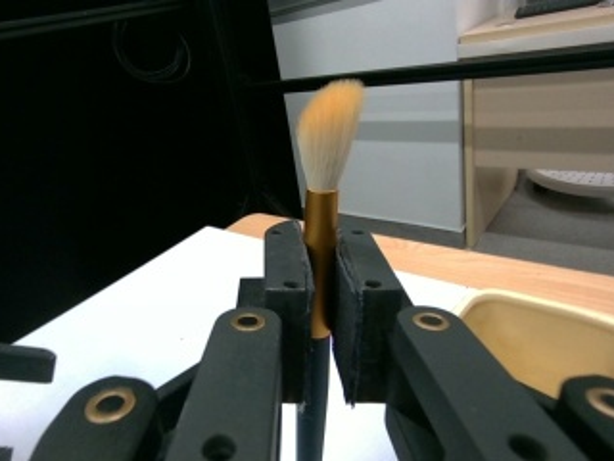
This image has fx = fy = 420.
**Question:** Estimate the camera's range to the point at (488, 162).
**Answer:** about 141.8 centimeters

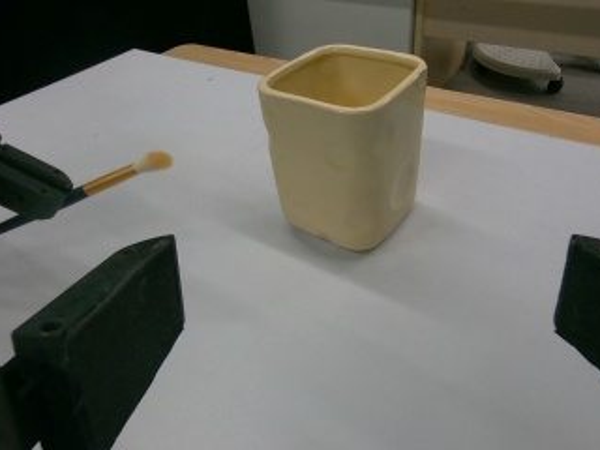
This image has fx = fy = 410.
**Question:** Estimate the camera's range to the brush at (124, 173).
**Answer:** about 23.7 centimeters

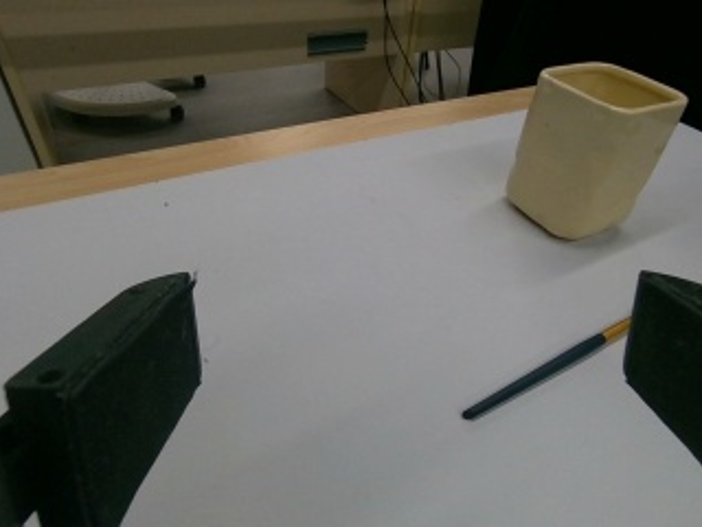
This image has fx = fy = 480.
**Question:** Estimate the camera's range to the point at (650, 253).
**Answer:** about 36.1 centimeters

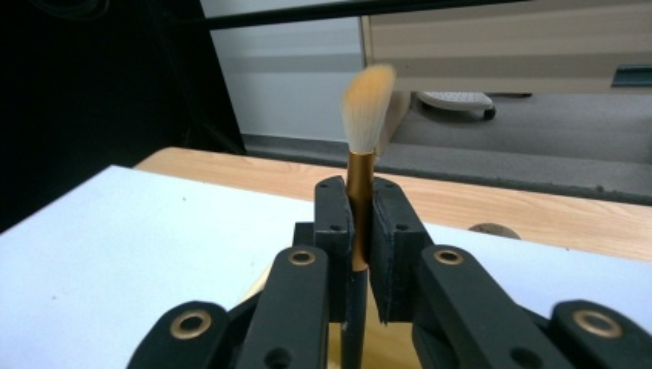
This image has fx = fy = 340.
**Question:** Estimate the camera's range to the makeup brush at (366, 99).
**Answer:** about 8.5 centimeters

